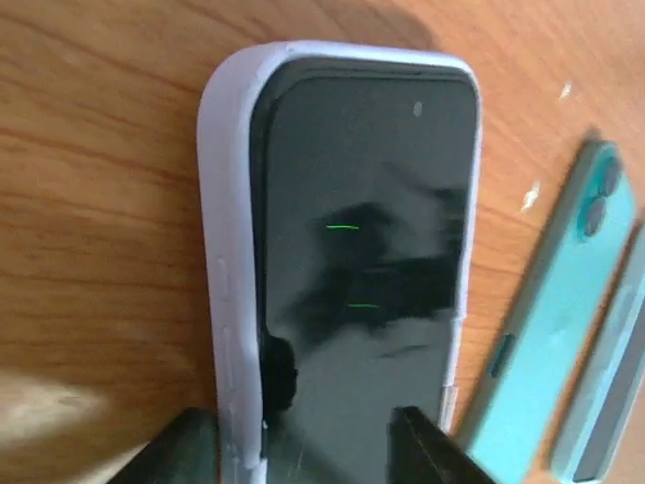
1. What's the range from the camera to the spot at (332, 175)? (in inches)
Its depth is about 3.5 in.
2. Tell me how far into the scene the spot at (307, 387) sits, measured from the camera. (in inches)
Somewhere near 3.8 in.
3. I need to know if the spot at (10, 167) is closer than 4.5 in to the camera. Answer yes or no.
Yes
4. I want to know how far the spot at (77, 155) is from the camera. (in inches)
About 2.9 in from the camera.
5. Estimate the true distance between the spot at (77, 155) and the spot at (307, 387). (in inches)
~2.3 in
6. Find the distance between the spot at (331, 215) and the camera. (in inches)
About 3.6 in.
